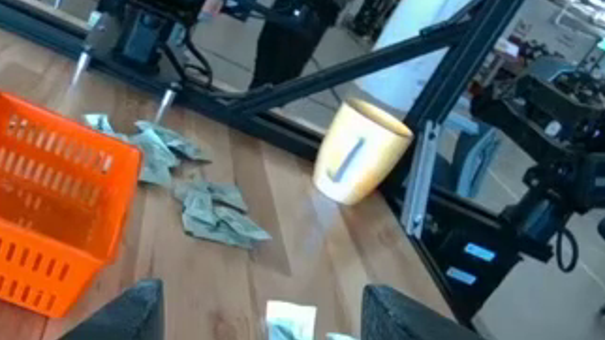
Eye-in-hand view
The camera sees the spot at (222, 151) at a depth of 26.5 inches.
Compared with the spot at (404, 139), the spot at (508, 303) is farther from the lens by 80.8 inches.
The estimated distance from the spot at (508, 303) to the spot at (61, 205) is 102.2 inches.
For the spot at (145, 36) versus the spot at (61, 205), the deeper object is the spot at (145, 36).
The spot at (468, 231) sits 33.2 inches from the camera.
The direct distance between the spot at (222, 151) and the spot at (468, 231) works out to 14.5 inches.
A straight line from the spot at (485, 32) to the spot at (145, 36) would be 15.4 inches long.
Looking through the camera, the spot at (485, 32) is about 29.4 inches away.
